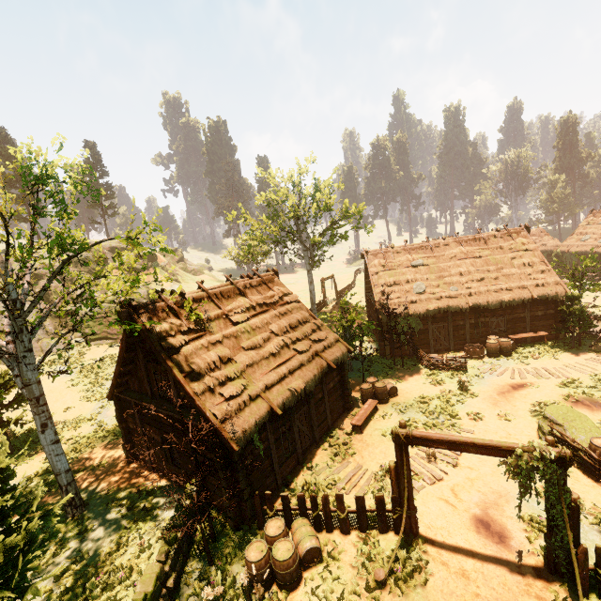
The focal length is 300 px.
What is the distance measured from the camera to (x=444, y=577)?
7957 millimetres

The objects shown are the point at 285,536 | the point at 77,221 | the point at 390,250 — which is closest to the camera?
the point at 285,536

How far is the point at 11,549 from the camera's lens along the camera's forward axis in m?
5.57

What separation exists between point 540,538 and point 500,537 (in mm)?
991

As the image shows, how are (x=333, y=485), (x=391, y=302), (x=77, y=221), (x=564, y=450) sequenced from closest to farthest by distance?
(x=564, y=450) → (x=333, y=485) → (x=391, y=302) → (x=77, y=221)

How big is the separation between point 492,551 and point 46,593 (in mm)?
13216

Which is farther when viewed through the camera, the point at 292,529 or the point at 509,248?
the point at 509,248

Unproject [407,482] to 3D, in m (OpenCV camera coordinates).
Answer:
(2.98, 5.08, 8.41)

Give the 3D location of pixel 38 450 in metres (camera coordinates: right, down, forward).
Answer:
(-14.96, 8.57, 17.19)

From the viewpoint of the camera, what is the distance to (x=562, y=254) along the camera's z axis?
40250mm

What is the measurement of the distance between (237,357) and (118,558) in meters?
7.42

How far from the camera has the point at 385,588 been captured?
7.88 meters

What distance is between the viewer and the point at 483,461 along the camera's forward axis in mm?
11758

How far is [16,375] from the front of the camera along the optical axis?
37.0ft

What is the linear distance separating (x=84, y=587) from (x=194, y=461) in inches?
191

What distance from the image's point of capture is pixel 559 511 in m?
7.07

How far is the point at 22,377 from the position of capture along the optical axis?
11.1m

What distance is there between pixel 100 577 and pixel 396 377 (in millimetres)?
16283

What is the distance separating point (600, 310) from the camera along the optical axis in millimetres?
25125

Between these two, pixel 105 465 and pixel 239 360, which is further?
pixel 105 465

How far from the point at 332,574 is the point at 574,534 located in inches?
240

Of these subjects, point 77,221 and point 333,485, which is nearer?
point 333,485

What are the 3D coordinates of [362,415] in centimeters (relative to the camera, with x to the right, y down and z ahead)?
(301, 563, 1471)
